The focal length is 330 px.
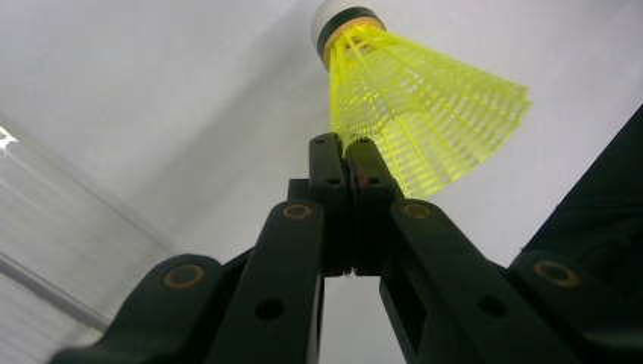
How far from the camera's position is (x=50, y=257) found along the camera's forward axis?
14.5 cm

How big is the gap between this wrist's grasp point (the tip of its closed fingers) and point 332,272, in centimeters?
3.5

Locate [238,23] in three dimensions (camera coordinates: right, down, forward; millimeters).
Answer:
(-39, -75, 155)

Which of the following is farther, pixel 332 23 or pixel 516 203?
pixel 516 203

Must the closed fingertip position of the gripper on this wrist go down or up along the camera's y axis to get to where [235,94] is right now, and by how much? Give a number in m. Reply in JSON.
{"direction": "up", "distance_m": 0.037}

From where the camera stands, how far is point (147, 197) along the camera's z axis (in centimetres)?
15.2

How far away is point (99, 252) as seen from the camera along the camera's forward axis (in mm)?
150

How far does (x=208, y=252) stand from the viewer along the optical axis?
0.16 metres

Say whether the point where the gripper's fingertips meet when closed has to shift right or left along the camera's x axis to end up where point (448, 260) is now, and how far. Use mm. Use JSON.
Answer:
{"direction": "right", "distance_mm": 19}

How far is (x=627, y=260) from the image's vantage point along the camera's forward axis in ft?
0.90

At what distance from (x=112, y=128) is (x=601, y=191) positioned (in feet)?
1.17

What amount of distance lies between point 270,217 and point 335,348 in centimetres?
14.0

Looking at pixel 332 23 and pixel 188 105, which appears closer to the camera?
pixel 332 23

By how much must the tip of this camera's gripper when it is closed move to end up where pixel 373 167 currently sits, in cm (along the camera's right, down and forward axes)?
(1.0, 0.1, -1.6)

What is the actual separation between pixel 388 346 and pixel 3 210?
0.20 meters

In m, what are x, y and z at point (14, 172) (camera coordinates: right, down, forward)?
(-0.130, -0.004, 0.138)

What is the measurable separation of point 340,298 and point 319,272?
0.430 ft

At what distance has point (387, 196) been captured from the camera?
83 mm

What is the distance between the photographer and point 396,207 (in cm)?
8.0

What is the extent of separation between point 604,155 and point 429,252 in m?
0.29

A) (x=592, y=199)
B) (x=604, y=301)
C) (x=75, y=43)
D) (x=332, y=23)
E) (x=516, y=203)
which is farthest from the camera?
(x=592, y=199)

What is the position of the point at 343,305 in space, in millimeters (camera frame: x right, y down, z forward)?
(12, 69, 183)

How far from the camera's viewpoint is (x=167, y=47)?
148 mm

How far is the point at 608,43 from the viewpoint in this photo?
0.21 m

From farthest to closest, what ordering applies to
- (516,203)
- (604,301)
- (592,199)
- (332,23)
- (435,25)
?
(592,199), (516,203), (435,25), (332,23), (604,301)

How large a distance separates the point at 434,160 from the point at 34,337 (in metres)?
0.19

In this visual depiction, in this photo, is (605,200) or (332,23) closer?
(332,23)
